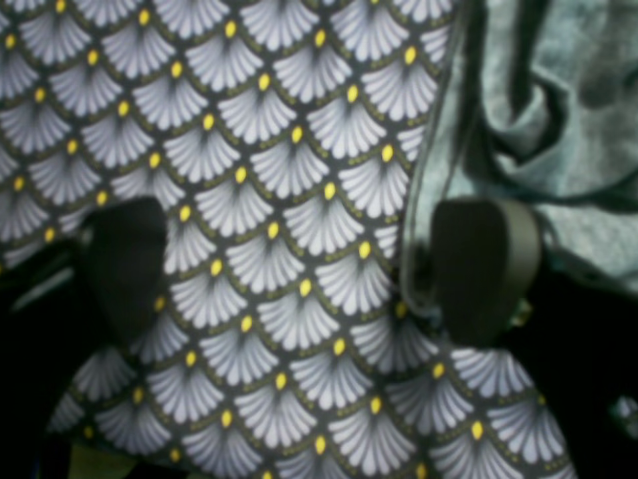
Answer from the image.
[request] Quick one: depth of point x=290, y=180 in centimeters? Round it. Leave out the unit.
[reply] 15
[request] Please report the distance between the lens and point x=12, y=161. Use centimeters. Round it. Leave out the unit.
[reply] 15
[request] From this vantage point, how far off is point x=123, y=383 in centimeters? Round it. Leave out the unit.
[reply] 15
